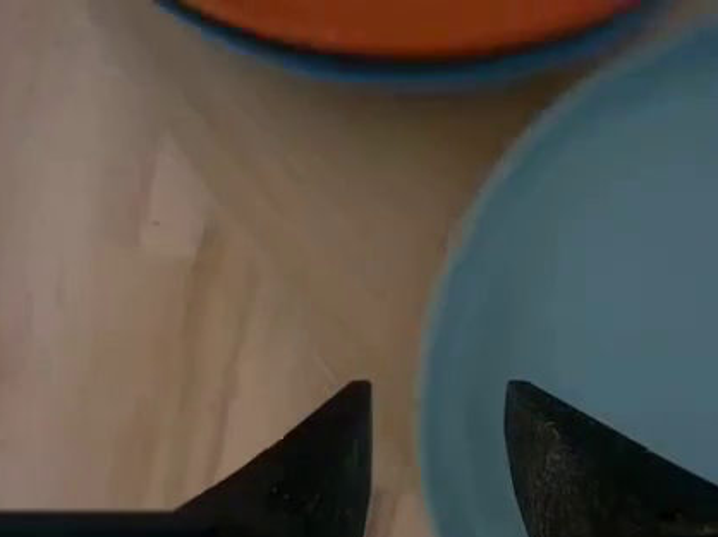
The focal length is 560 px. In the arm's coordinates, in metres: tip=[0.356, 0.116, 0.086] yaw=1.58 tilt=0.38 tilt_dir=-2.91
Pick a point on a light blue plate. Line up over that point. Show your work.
Light blue plate: pixel (693, 280)
Going straight down, the gripper lands at: (450, 383)
Gap right in the image ≈ 0.071 m
Gap up in the image ≈ 0.030 m
Image right, in the arm's axes = (cos(yaw), sin(yaw)) = (cos(1.58), sin(1.58)) = (-0.009, 1.000)
Image up, in the arm's axes = (-sin(yaw), cos(yaw)) = (-1.000, -0.009)
Move = gap right · image right + gap up · image up = 0.071 · (-0.009, 1.000) + 0.030 · (-1.000, -0.009) = (-0.031, 0.071) m
Target = tip + move = (0.356, 0.116) + (-0.031, 0.071) = (0.325, 0.187) m
Length of the move = √((-0.031)² + 0.071²) = 0.077 m
Already lined up (within 0.02 m)? 0.077 ≥ 0.02, so no
